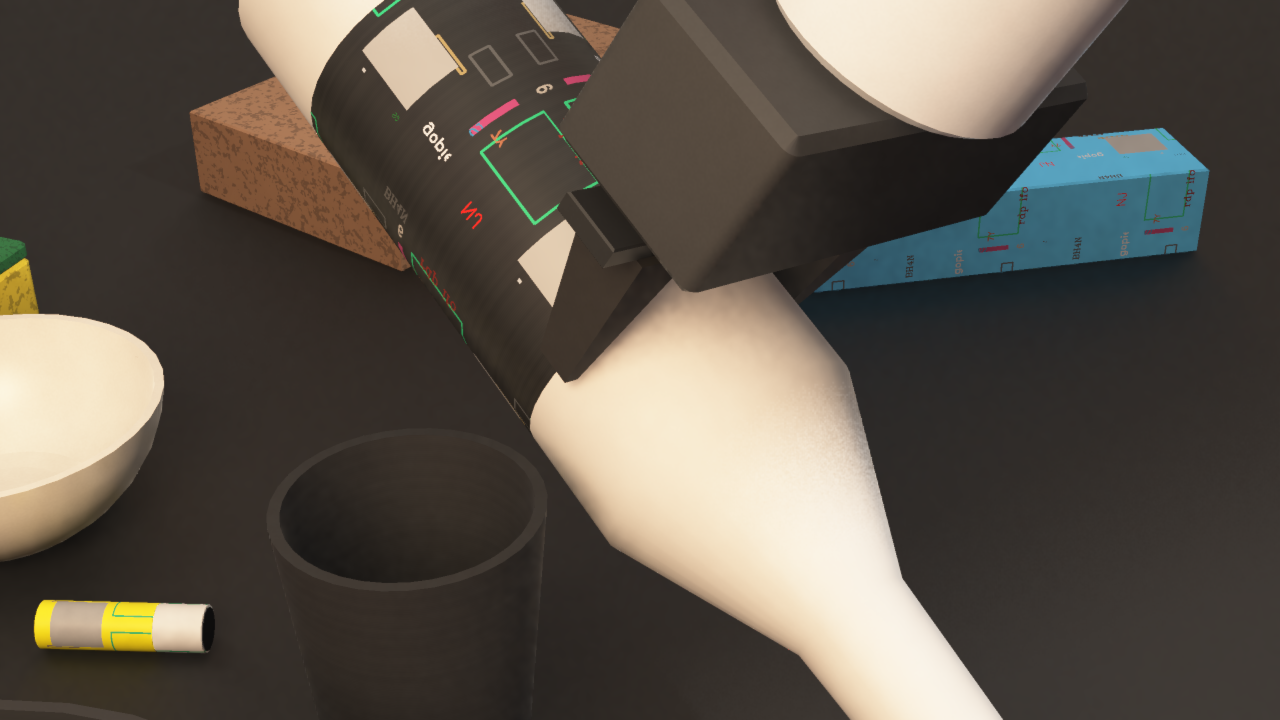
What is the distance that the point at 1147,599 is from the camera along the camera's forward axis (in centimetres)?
56.7

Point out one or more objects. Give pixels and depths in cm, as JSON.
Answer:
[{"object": "battery", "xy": [124, 626], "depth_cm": 54.3}]

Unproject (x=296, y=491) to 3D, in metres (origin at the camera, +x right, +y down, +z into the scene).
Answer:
(-0.083, 0.032, 0.451)

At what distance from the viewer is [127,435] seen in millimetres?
572

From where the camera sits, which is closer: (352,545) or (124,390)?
(352,545)

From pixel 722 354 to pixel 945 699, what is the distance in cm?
9.7

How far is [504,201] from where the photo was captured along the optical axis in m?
0.47

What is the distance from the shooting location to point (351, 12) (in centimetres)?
49.3

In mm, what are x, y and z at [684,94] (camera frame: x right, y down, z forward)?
(9, -55, 385)

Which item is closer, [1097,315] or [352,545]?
[352,545]

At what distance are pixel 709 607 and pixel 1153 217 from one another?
0.953ft

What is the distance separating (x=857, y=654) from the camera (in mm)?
444

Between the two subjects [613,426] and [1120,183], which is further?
[1120,183]

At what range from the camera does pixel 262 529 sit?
0.60 metres

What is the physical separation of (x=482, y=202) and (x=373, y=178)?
0.132 ft

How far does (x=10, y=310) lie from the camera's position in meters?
0.69

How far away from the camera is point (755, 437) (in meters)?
0.44

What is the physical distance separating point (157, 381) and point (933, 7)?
1.051 feet
